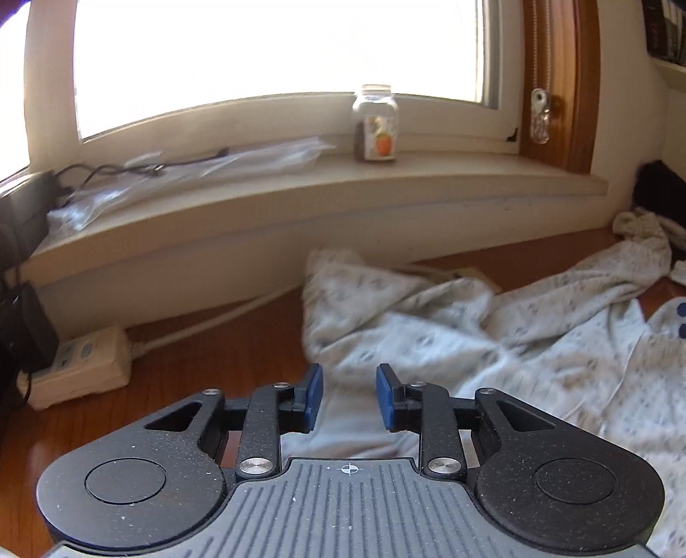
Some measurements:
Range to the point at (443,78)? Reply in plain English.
Depth: 38.6cm.
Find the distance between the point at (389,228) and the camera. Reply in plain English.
Roughly 32.9cm from the viewpoint.
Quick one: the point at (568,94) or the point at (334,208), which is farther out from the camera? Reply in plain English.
The point at (568,94) is further.
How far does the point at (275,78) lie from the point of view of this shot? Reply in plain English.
The camera is 31.2cm from the point at (275,78).
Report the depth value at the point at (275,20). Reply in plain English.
I'd estimate 27.3cm.
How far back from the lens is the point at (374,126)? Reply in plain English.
29.1cm or so.
